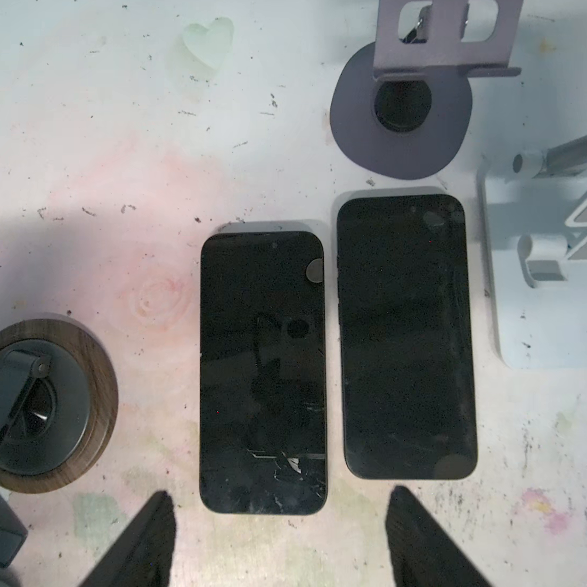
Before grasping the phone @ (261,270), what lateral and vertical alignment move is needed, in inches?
Left 0.3 inches, then up 0.3 inches
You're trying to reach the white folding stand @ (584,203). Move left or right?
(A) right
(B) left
(A) right
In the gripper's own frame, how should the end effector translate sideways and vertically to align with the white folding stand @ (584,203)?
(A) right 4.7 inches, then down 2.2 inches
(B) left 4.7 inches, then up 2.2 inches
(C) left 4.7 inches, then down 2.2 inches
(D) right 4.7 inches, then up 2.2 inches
(D) right 4.7 inches, then up 2.2 inches
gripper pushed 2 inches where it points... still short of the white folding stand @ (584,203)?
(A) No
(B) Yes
(B) Yes
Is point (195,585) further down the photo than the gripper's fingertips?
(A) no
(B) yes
(B) yes
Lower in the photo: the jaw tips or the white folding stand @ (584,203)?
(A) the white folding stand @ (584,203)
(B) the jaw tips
(B) the jaw tips
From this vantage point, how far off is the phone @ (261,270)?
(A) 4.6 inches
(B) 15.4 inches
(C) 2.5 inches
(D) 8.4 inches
(D) 8.4 inches
